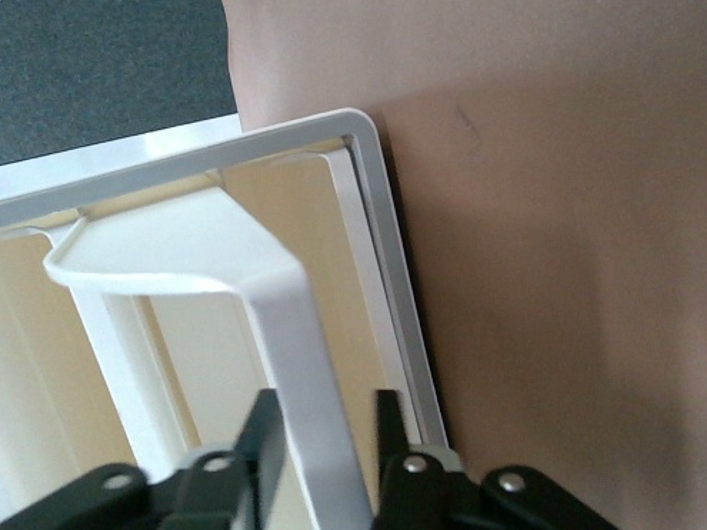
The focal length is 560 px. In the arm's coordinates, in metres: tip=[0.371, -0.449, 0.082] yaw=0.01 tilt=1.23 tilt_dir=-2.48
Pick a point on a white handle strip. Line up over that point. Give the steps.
White handle strip: at (284, 327)
Going straight down, the gripper lands at: (563, 341)
Offset right in the image ≈ -0.002 m
Offset up in the image ≈ 0.053 m
Image right, in the arm's axes = (cos(yaw), sin(yaw)) = (cos(0.01), sin(0.01)) = (1.000, 0.010)
Image up, in the arm's axes = (-sin(yaw), cos(yaw)) = (-0.010, 1.000)
Move = offset right × image right + offset up × image up = -0.002 × (1.000, 0.010) + 0.053 × (-0.010, 1.000) = (-0.003, 0.053) m
New position = tip + move = (0.371, -0.449) + (-0.003, 0.053) = (0.368, -0.396) m
Distance to move = √((-0.003)² + 0.053²) = 0.053 m
Lined up before the move (within 0.02 m)? 0.053 ≥ 0.02, so no
